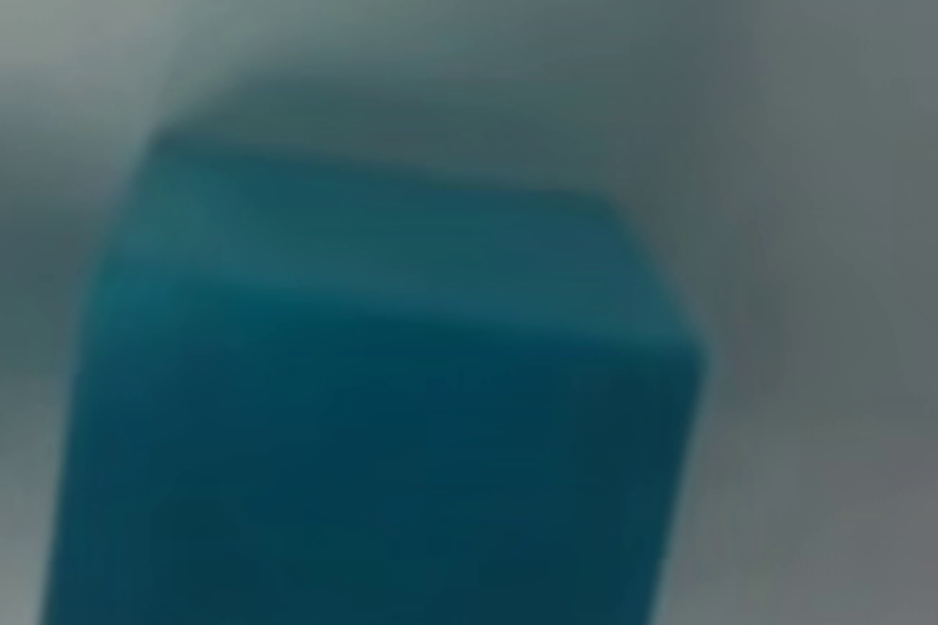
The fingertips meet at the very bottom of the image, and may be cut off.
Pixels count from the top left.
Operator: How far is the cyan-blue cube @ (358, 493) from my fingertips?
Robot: 1.2 centimeters.
